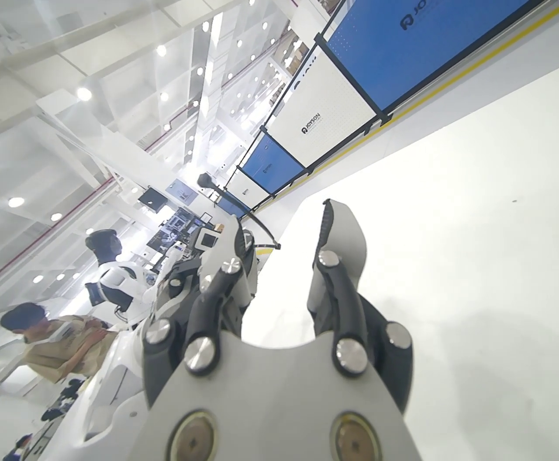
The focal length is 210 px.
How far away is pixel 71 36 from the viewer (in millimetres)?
3484

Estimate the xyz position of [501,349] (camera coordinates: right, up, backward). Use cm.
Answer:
(16.7, -10.0, -15.1)

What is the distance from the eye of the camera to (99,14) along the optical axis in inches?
142.74

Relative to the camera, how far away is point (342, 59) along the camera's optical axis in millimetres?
1943

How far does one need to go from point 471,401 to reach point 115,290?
66.98 inches

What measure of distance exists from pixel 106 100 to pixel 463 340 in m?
6.767

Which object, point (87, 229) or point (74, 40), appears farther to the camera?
point (87, 229)

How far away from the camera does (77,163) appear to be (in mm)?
4531

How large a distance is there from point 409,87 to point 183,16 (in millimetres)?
5584

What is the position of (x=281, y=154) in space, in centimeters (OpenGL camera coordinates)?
(-1.9, 105.8, -317.8)

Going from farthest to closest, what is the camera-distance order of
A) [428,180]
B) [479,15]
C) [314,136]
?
1. [314,136]
2. [479,15]
3. [428,180]

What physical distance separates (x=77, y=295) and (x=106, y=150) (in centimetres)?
417.0

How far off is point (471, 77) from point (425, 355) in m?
2.153

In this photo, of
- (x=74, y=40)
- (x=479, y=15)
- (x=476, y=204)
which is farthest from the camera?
(x=74, y=40)

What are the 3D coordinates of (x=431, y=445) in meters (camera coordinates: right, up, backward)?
(0.111, -0.170, -0.146)

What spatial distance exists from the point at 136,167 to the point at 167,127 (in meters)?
1.791

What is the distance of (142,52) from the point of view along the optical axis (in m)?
4.201

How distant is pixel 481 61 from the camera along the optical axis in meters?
1.476

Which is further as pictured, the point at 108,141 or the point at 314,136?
the point at 108,141

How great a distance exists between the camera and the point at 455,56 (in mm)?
1634

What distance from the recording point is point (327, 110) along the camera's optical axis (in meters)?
2.374

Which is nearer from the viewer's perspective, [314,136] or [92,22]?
[314,136]

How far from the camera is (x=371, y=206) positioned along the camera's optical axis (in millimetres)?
393
